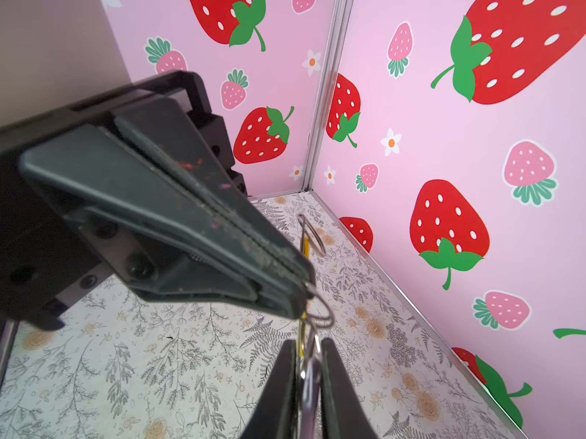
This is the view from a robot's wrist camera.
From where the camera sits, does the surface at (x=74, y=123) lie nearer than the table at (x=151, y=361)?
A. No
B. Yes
B
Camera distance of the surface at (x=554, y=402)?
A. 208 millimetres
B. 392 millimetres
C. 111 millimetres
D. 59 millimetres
B
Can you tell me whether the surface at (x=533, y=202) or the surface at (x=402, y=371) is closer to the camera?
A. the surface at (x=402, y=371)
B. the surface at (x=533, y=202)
B
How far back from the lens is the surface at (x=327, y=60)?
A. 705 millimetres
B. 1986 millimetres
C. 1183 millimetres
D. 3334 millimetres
A
